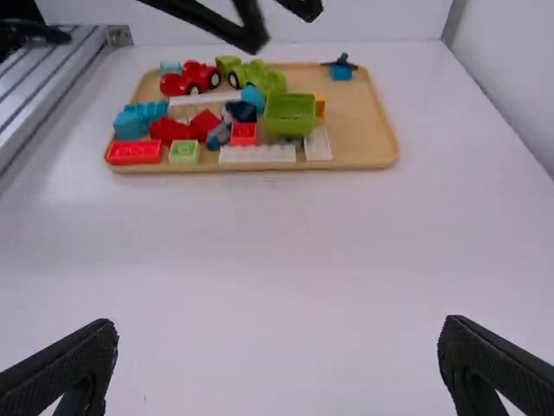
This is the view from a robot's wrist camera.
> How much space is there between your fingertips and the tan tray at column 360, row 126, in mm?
About 433mm.
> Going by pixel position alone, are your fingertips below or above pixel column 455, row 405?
Above.
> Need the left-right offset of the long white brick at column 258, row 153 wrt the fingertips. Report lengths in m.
Left 0.03m.
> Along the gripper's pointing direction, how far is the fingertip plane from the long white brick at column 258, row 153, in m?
About 0.34m.
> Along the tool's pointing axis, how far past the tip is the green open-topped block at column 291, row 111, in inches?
About 16in.
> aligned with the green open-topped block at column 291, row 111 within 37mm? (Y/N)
Y.
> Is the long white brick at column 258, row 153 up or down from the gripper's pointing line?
Down.
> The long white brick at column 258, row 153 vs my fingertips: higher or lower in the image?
Higher.
